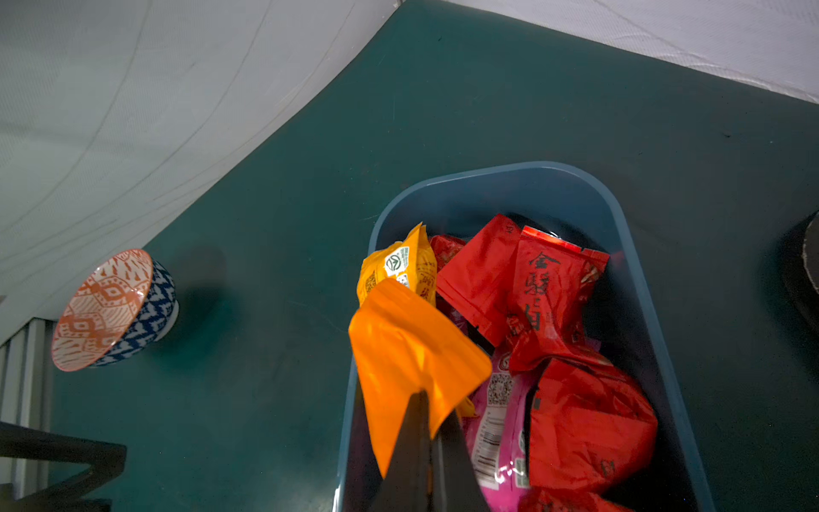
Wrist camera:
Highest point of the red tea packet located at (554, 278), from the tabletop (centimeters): 7
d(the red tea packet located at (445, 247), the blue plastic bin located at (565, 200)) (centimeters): 9
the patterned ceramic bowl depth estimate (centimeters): 33
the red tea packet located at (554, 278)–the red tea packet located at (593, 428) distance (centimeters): 7
